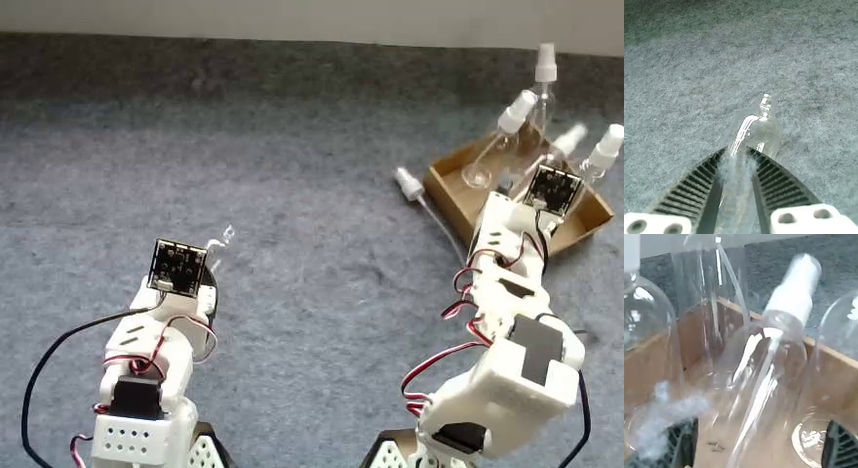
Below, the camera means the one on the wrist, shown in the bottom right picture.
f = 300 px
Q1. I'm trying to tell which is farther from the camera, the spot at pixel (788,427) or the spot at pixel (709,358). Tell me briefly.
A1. The spot at pixel (709,358) is deeper.

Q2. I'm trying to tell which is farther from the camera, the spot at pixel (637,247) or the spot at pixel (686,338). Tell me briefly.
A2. The spot at pixel (686,338) is deeper.

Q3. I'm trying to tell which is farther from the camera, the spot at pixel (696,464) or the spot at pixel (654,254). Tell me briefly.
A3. The spot at pixel (654,254) is deeper.

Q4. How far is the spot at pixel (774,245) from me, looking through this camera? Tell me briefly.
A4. It's 362 mm away.

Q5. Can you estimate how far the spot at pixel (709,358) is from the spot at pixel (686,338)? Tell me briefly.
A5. Roughly 23 mm in a straight line.

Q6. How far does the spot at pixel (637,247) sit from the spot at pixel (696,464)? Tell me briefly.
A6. Looks like 114 mm.

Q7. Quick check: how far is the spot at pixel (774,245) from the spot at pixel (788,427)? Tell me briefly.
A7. I'd say 246 mm.

